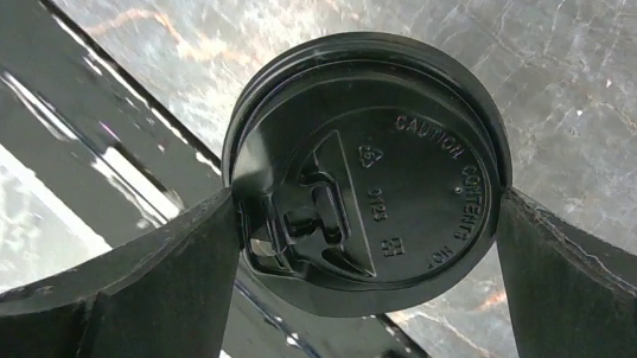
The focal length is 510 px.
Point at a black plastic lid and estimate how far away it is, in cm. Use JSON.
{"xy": [367, 168], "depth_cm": 14.1}
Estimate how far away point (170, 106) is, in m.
0.370
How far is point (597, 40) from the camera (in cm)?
30.6
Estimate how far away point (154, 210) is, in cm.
38.7
